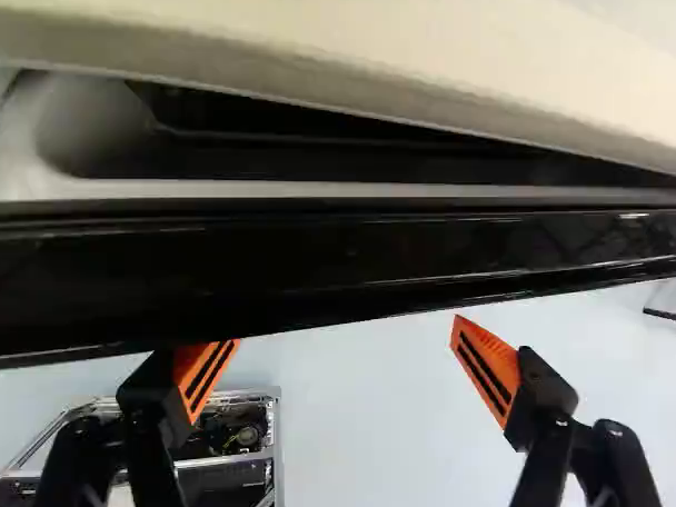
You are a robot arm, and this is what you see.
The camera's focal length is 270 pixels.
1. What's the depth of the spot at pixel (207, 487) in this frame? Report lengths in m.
I'd estimate 0.546 meters.
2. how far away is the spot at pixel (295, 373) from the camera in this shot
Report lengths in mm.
Approximately 890 millimeters.
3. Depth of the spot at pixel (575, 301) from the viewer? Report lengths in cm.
That's 114.5 centimeters.
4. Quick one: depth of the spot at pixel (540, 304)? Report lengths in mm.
That's 1095 millimeters.
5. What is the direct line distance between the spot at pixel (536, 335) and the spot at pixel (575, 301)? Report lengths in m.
~0.251 meters
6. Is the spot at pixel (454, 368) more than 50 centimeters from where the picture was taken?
Yes.
